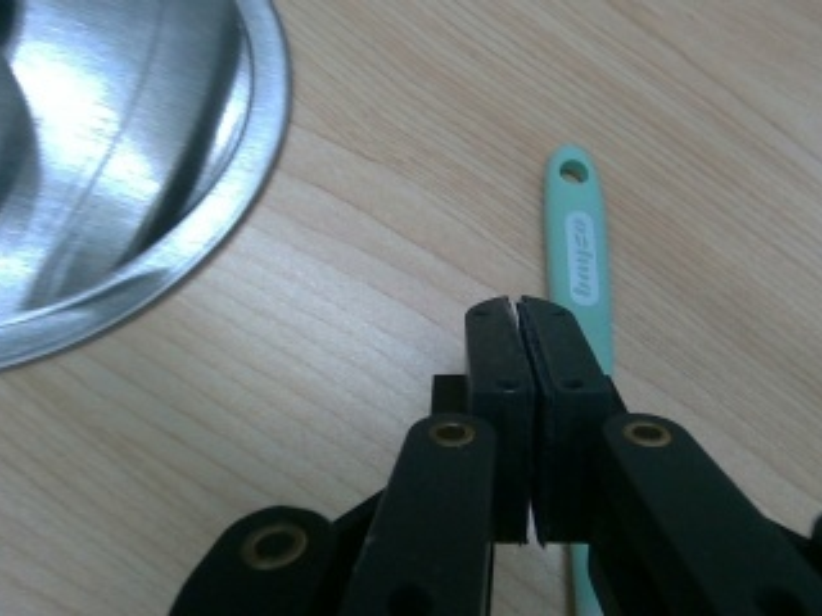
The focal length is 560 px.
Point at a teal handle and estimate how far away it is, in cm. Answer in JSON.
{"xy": [574, 222], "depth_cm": 13.9}
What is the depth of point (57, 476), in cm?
11.4
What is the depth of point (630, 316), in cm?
13.9
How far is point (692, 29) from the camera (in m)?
0.171
